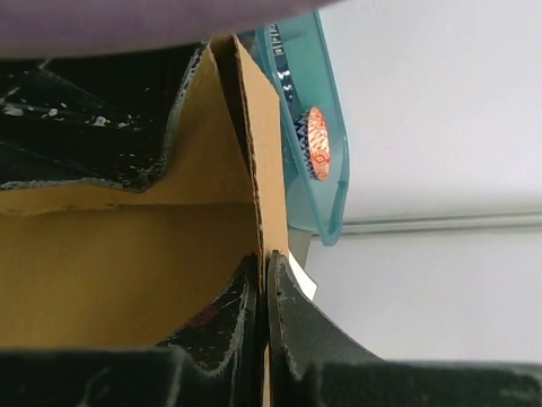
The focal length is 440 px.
Q1. At what distance from the camera does the point at (424,61) appear? Use m.
A1. It's about 0.650 m away.

Q2. What's the z-distance of the point at (169,243) from the camera? Use m.
A2. About 0.203 m.

Q3. Answer this for the image: the point at (271,141) closer to the camera than the point at (134,106)? (Y/N)
A3. N

Q4. Camera distance of the point at (456,182)? Use m.
A4. That's 0.780 m.

Q5. I'd like the distance from the camera to the point at (506,232). Use m.
A5. The depth is 0.777 m.

Q6. What depth does the camera see the point at (426,149) at? Use m.
A6. The depth is 0.751 m.

